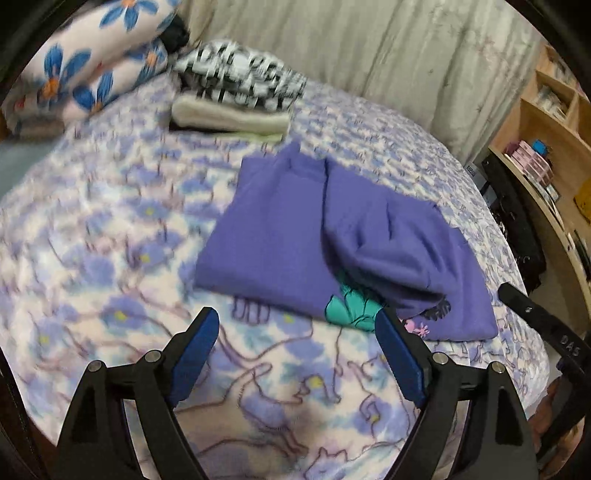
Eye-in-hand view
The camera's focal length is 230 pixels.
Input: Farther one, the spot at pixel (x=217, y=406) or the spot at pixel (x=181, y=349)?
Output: the spot at pixel (x=217, y=406)
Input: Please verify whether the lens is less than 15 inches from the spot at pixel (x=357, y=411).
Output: yes
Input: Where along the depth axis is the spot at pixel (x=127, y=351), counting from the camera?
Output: 5.7 inches
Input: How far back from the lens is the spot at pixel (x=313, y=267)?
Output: 10.3 inches
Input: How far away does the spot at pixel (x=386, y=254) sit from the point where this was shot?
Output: 9.5 inches
